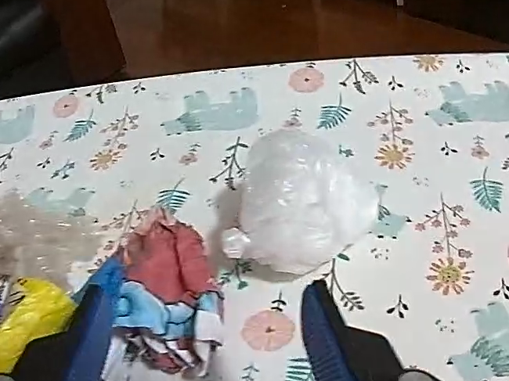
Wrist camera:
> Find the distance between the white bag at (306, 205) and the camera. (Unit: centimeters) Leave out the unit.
19.9
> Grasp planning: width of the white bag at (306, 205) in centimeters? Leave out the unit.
5.9
